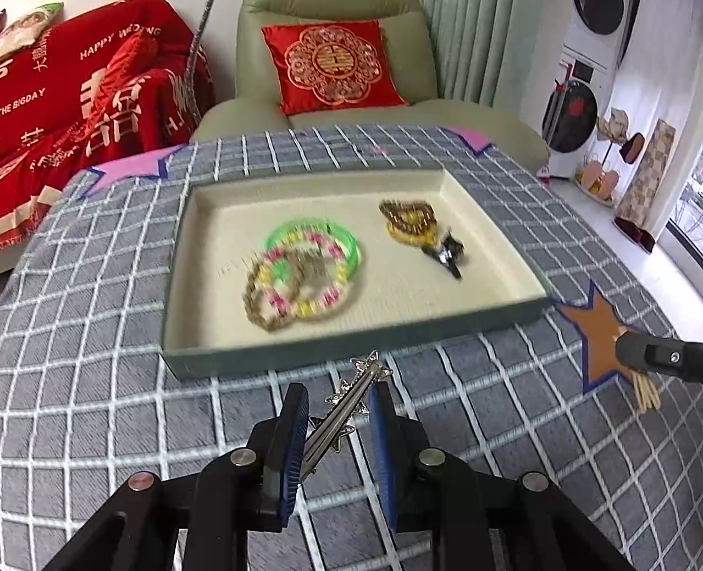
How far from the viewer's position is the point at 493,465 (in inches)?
7.01

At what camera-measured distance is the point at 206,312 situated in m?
0.241

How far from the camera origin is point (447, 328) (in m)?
0.229

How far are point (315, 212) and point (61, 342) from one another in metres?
0.275

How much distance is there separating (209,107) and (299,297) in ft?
4.554

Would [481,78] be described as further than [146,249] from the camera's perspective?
Yes

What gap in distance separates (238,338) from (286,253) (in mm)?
73

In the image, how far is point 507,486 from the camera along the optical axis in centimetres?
6.6

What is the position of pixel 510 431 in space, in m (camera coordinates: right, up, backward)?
(0.108, -0.096, -0.194)

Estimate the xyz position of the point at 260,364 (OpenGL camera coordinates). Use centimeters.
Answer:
(-5.7, -4.9, -20.3)

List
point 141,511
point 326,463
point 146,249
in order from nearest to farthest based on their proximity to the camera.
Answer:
point 141,511, point 326,463, point 146,249

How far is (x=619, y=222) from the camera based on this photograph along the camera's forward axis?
168.1 cm

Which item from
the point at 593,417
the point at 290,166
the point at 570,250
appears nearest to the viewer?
the point at 593,417

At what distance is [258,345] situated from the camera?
0.189 m

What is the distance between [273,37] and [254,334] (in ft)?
3.648

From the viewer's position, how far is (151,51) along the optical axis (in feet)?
2.647

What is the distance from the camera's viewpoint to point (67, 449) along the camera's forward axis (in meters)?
0.147

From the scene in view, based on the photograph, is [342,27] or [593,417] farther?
[342,27]

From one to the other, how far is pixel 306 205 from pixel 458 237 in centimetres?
16.2

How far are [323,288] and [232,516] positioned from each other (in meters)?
0.217

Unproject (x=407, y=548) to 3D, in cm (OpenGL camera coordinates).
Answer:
(3.2, -14.1, -14.2)

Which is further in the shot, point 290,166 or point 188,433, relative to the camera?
point 290,166

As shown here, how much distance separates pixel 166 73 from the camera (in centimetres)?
74.5
